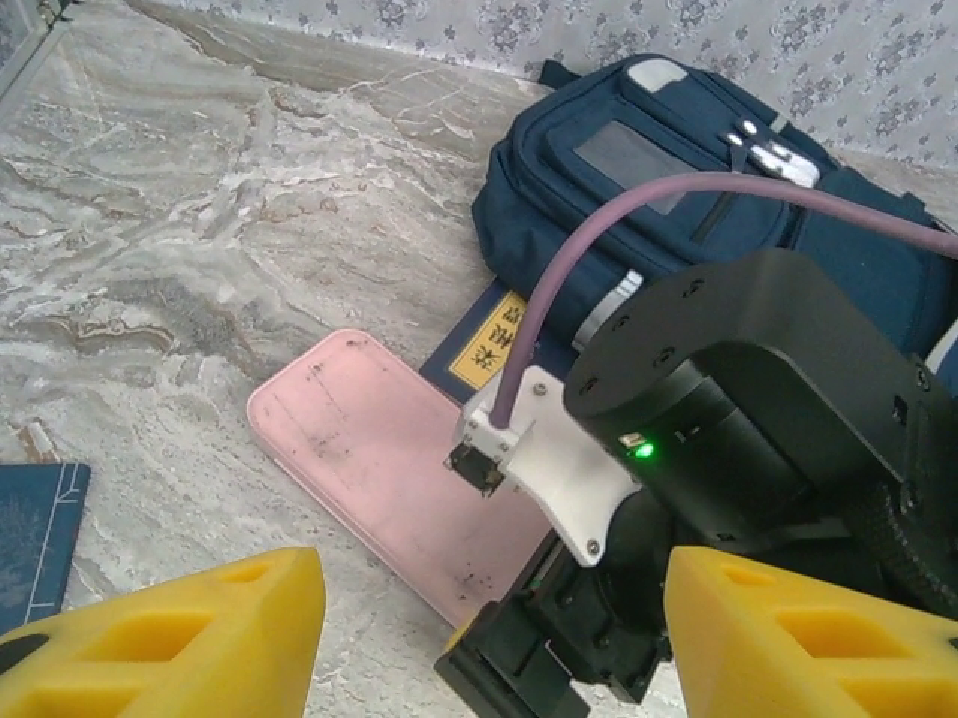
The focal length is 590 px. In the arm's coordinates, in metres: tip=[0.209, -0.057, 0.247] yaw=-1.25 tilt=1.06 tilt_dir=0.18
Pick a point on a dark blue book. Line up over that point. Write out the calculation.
Dark blue book: pixel (470, 355)
Where the gripper would land: (383, 697)
Error right in the image ≈ 0.037 m
Error up in the image ≈ 0.198 m
Image right, in the arm's axes = (cos(yaw), sin(yaw)) = (cos(-1.25), sin(-1.25)) = (0.315, -0.949)
Image up, in the arm's axes = (-sin(yaw), cos(yaw)) = (0.949, 0.315)
Move = error right × image right + error up × image up = 0.037 × (0.315, -0.949) + 0.198 × (0.949, 0.315) = (0.200, 0.027) m
New position = tip + move = (0.209, -0.057) + (0.200, 0.027) = (0.409, -0.030) m
Length of the move = √(0.200² + 0.027²) = 0.202 m
Lined up before moving (within 0.02 m)? 0.202 ≥ 0.02, so no
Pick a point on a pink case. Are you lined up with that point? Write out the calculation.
Pink case: pixel (357, 427)
Where the gripper would land: (383, 697)
Error right in the image ≈ -0.030 m
Error up in the image ≈ 0.144 m
Image right, in the arm's axes = (cos(yaw), sin(yaw)) = (cos(-1.25), sin(-1.25)) = (0.315, -0.949)
Image up, in the arm's axes = (-sin(yaw), cos(yaw)) = (0.949, 0.315)
Move = error right × image right + error up × image up = -0.030 × (0.315, -0.949) + 0.144 × (0.949, 0.315) = (0.127, 0.074) m
New position = tip + move = (0.209, -0.057) + (0.127, 0.074) = (0.336, 0.017) m
Length of the move = √(0.127² + 0.074²) = 0.147 m
Lined up (within 0.02 m)? 0.147 ≥ 0.02, so no
